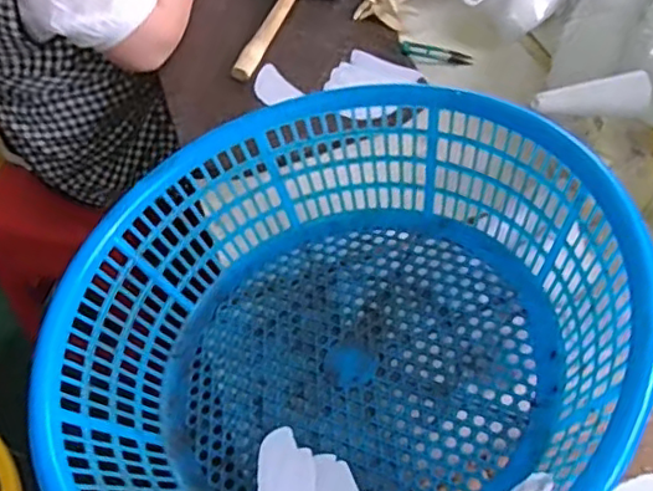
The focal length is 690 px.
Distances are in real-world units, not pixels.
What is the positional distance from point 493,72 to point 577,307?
1.559 ft

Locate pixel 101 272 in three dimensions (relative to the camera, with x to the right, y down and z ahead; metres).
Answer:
(-0.228, 0.028, 0.698)

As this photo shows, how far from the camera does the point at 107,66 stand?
104.1cm

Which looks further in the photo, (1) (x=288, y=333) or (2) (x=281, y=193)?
(2) (x=281, y=193)

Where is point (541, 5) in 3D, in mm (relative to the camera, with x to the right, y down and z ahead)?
(294, -325, 959)

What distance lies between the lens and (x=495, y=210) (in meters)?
0.717

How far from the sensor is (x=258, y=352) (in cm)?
71.2

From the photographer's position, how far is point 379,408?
0.641 m

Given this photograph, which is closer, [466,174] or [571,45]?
[466,174]

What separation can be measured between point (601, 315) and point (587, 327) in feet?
0.081

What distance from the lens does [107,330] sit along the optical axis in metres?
0.683

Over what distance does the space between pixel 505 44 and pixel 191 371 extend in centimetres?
62.1

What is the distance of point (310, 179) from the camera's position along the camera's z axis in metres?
0.791

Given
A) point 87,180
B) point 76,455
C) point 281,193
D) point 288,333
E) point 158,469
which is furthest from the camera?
point 87,180

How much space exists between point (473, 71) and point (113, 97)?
54.1 centimetres

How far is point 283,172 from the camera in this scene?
2.574ft

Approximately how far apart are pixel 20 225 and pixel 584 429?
106.4 cm

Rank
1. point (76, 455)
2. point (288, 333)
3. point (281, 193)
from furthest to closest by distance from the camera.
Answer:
1. point (281, 193)
2. point (288, 333)
3. point (76, 455)

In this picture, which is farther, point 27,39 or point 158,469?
point 27,39

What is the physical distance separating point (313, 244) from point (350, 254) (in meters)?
0.048

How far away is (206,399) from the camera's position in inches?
27.32

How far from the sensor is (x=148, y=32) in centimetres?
95.5

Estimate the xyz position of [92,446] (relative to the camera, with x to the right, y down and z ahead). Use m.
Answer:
(-0.206, 0.178, 0.600)
